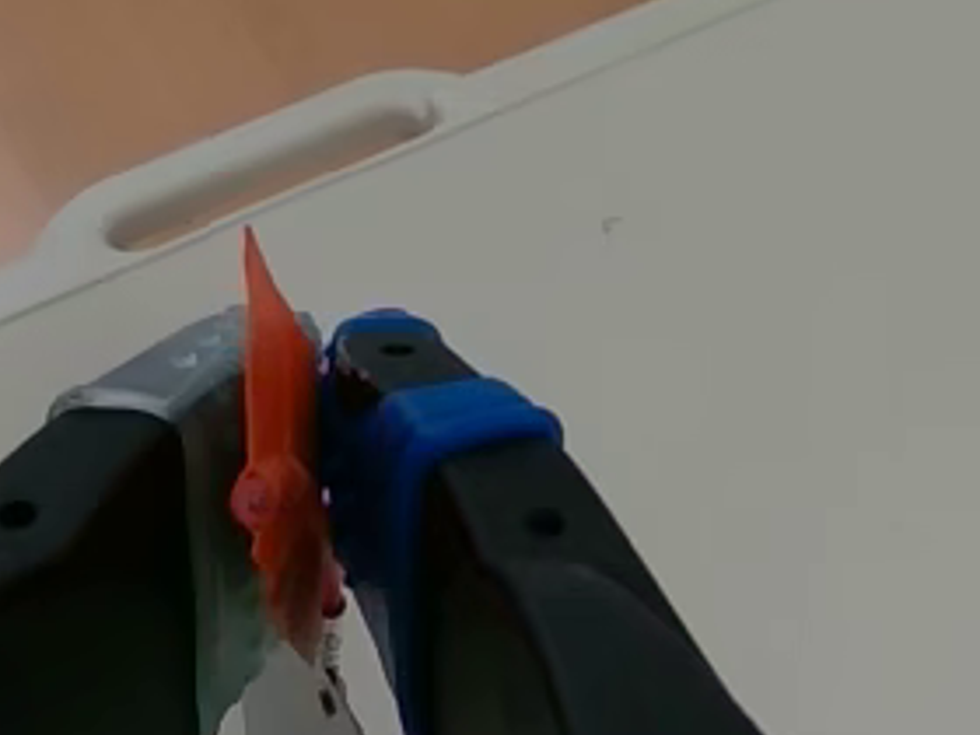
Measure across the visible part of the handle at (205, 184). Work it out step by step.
True span ~ 13.2 cm
Endpoints: (40, 254), (456, 78)
Span in the image = sqrt((456 - 40)**2 + (254 - 78)**2) = 452 px
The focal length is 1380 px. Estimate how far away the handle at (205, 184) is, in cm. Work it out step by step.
Depth = focal length * true span / span in the image = 1380 * 13.2 / 452 = 40.3 cm
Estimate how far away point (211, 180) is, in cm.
39.3
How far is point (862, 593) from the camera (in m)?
0.300
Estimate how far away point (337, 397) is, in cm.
11.9
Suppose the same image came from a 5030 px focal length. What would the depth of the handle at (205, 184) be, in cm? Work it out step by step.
Depth = focal length * true span / span in the image = 5030 * 13.2 / 452 = 146.9 cm
